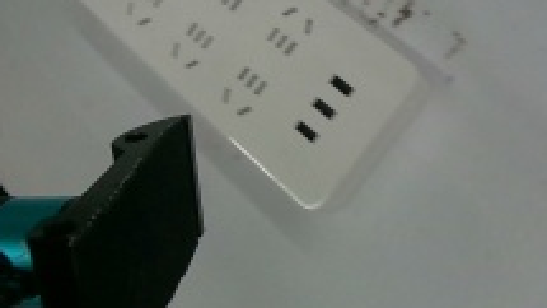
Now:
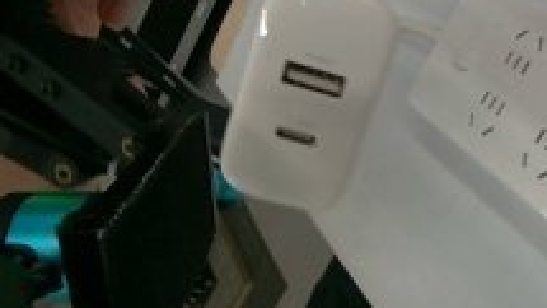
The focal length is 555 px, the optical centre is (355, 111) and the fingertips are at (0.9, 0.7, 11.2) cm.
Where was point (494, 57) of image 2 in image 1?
out of view
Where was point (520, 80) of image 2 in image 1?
out of view
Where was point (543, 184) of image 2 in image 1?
[190, 73]
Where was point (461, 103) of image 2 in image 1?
out of view
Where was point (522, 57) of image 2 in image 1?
out of view
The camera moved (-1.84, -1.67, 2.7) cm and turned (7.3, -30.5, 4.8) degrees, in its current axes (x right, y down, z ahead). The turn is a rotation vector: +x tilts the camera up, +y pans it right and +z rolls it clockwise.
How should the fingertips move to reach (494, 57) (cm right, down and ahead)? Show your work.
Same point in image 1: out of view, so can't triangulate
Estimated depth: about 30.9 cm
Right of the camera = (x - centre x) * depth / focal length = (494 - 355) * 30.9 / 555 = 7.7 cm
Down from the camera = (y - centre y) * depth / focal length = (57 - 111) * 30.9 / 555 = -3.0 cm
From the fingertips = (right, down, depth) - fingertips = (7.7, -3.0, 30.9) - (0.9, 0.7, 11.2) = (6.8, -3.7, 19.7) cm
Would closing now pinch that exact spot? no
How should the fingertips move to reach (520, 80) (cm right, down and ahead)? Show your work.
Same point in image 1: out of view, so can't triangulate
Estimated depth: about 29.3 cm
Right of the camera = (x - centre x) * depth / focal length = (520 - 355) * 29.3 / 555 = 8.7 cm
Down from the camera = (y - centre y) * depth / focal length = (80 - 111) * 29.3 / 555 = -1.6 cm
From the fingertips = (right, down, depth) - fingertips = (8.7, -1.6, 29.3) - (0.9, 0.7, 11.2) = (7.8, -2.3, 18.1) cm
Would closing now pinch that exact spot? no
